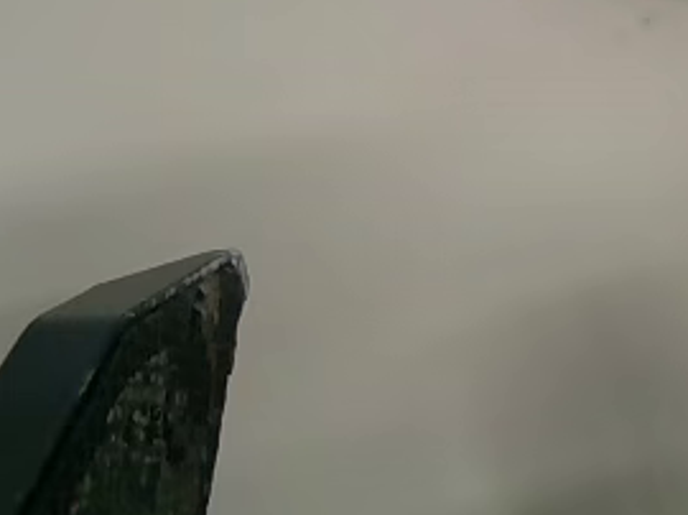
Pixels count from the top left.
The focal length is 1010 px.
the point at x=538, y=485 distance to camera = 132 millimetres.
point-to-point distance the point at x=612, y=358–the point at x=192, y=396 = 74 millimetres.
the point at x=505, y=500 → the point at x=90, y=373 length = 74 millimetres.
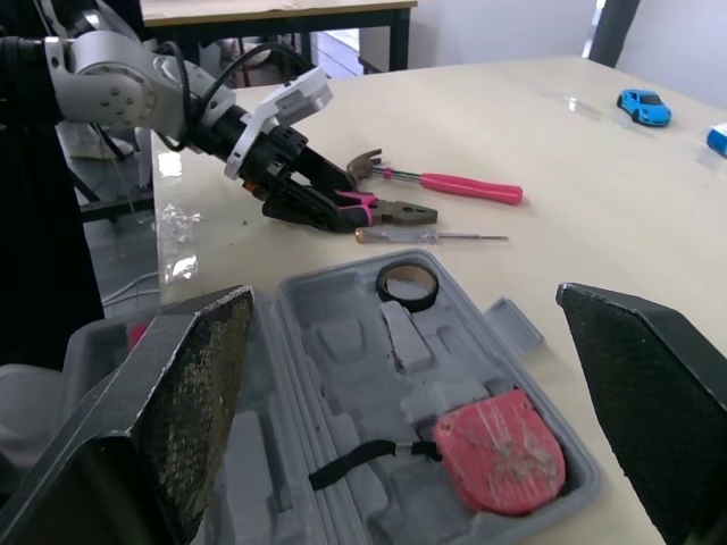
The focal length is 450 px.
the point at x=632, y=388 distance to camera = 75 millimetres.
point-to-point distance the point at x=632, y=388–the point at x=206, y=85 = 374 millimetres.
the point at x=533, y=210 → the point at x=55, y=83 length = 411 millimetres.
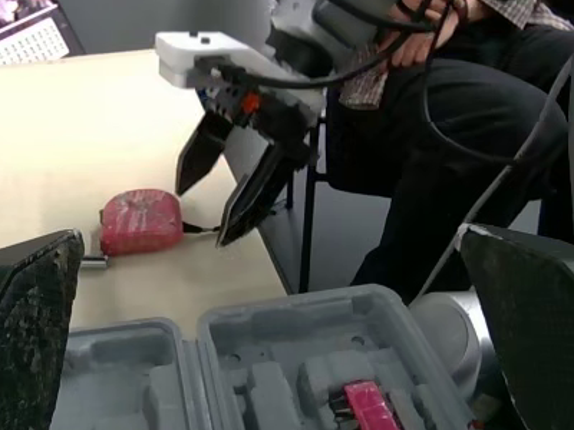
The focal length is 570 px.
the point at x=172, y=384 distance to camera = 272 millimetres.
point-to-point distance the point at x=497, y=43–the point at x=73, y=285 = 1074 millimetres.
the point at x=185, y=280 → the point at x=172, y=384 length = 96 millimetres.
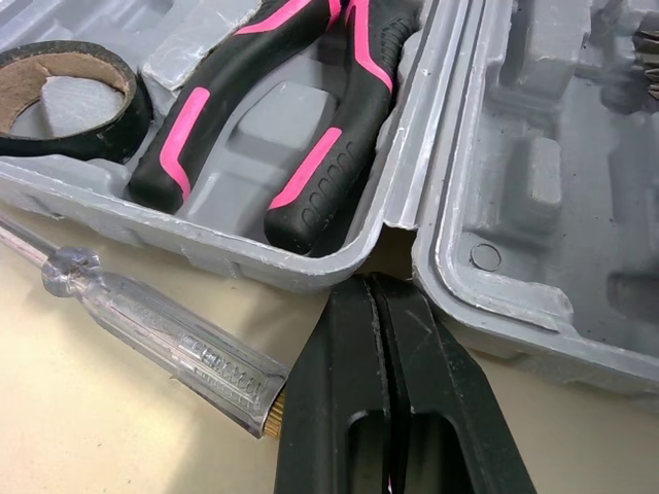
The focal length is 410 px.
the point at x=492, y=94 distance to camera = 128 millimetres.
point-to-point distance the point at x=72, y=345–the point at x=544, y=232 = 116 millimetres.
the point at x=492, y=94 → the point at x=602, y=187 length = 43 millimetres.
